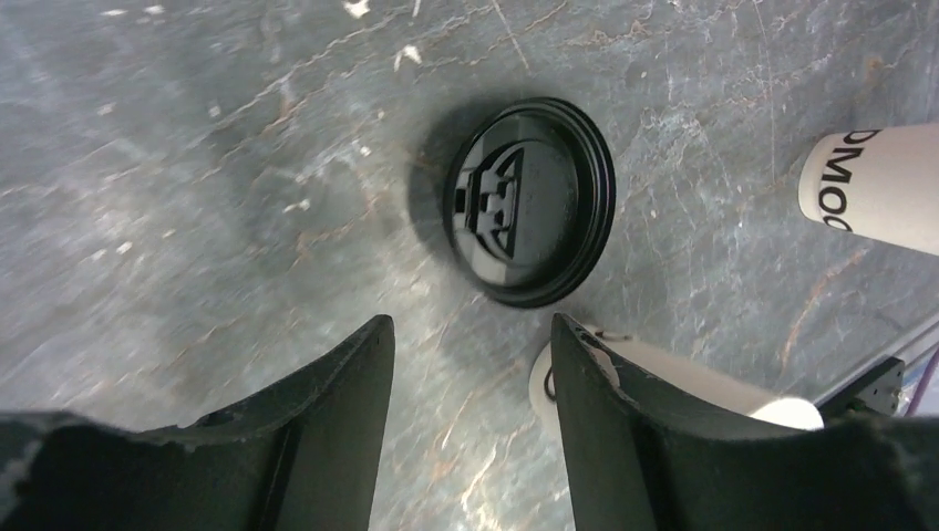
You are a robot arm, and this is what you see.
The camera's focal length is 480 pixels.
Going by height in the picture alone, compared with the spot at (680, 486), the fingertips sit higher.
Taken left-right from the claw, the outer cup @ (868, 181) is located 23.8 centimetres to the right.
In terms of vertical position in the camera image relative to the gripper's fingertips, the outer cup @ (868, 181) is further up.
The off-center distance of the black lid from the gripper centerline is 2.7 centimetres to the right.
